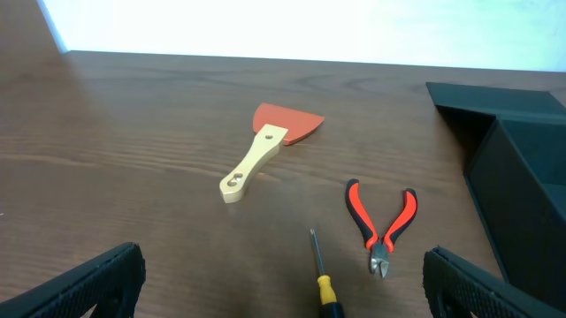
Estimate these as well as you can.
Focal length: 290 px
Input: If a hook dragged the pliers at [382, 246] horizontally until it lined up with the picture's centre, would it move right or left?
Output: Left.
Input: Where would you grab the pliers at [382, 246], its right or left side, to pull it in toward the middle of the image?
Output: Left.
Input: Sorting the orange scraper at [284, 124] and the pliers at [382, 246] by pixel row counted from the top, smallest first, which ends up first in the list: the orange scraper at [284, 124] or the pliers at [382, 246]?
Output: The orange scraper.
